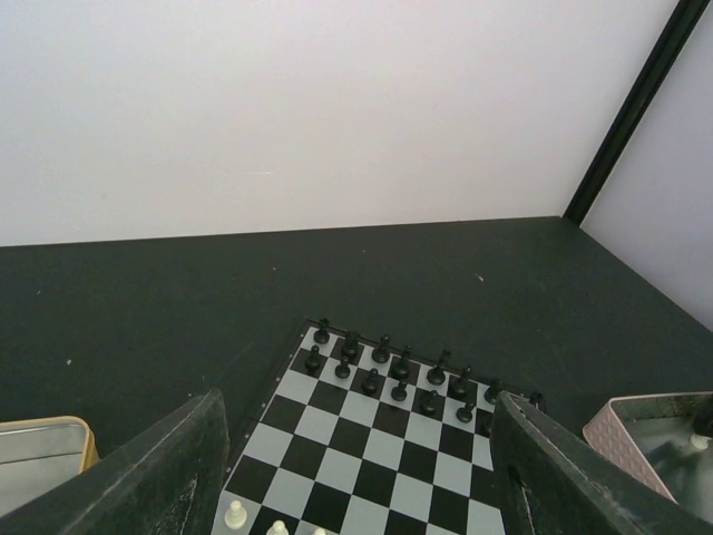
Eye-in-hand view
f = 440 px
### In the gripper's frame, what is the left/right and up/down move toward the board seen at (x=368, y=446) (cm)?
Right: 0.5 cm, down: 23.3 cm.

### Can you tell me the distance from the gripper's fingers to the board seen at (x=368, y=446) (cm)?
Around 31.1 cm.

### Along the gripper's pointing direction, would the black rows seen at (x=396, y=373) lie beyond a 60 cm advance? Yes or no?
No.

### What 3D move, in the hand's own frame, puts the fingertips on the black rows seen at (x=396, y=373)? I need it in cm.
Right: 3.4 cm, down: 21.7 cm, forward: 28.6 cm.

